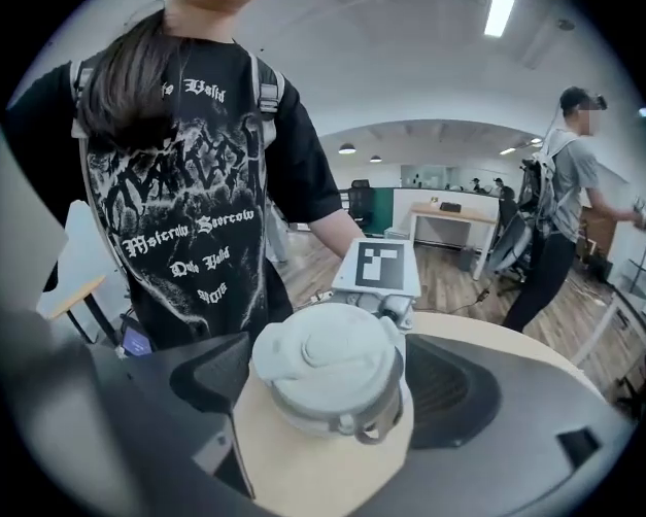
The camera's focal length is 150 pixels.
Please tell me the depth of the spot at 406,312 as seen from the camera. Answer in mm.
Approximately 145 mm.

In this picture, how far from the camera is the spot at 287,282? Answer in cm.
I'd say 194.6 cm.

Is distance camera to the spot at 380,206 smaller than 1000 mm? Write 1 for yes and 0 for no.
0

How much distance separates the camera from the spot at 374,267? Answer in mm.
It's 167 mm away.

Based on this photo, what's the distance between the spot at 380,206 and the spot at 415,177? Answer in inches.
Roughly 57.9 in in a straight line.

